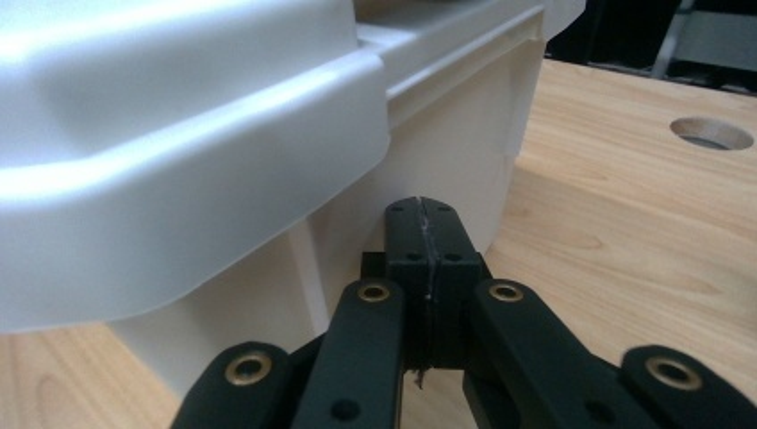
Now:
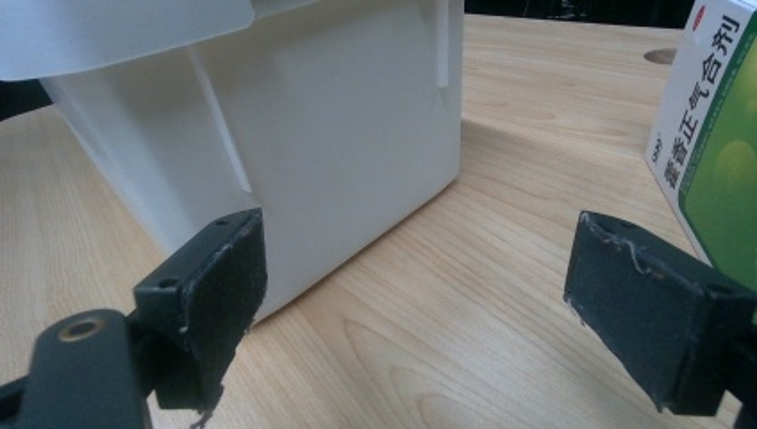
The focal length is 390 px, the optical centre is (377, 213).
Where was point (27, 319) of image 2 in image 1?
out of view
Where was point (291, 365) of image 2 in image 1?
out of view
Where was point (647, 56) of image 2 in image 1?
[672, 126]
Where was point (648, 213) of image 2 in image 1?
out of view
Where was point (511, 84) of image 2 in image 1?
[523, 171]
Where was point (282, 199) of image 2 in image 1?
out of view
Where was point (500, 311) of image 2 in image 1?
out of view
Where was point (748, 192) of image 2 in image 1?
out of view
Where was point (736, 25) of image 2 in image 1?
out of view
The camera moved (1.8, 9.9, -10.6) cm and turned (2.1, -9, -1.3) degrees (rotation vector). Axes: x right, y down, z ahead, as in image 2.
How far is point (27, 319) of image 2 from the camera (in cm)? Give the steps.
In image 1: out of view, so can't triangulate
Depth by eye ≈ 19.4 cm
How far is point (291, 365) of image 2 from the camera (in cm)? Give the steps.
In image 1: out of view, so can't triangulate
Depth by eye ≈ 15.4 cm
